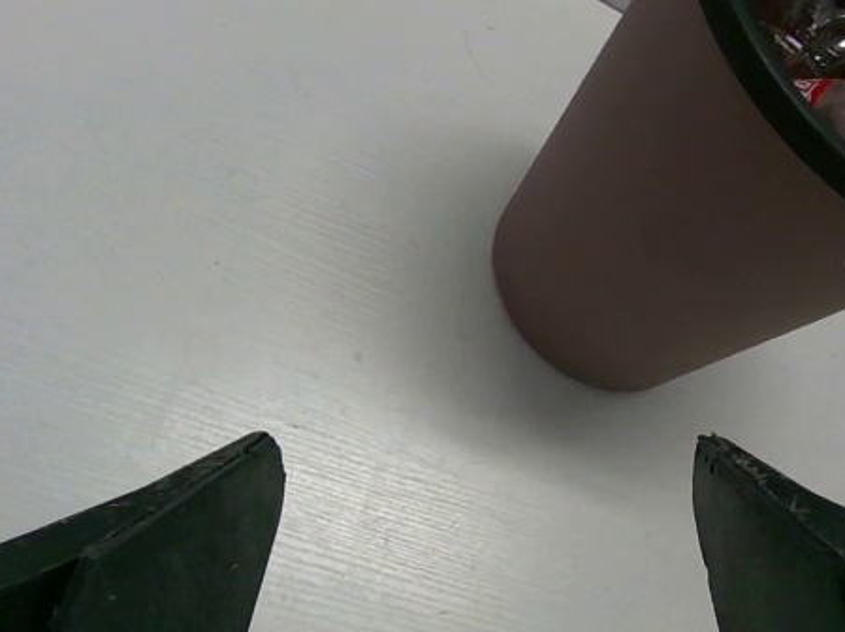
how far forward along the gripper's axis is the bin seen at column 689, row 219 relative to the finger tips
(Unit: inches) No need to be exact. The bin seen at column 689, row 219 is 6 in ahead.
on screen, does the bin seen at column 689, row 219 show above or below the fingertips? In the picture, the bin seen at column 689, row 219 is above the fingertips.
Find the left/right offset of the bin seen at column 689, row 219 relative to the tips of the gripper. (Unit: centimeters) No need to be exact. I'd say 7 cm to the right.
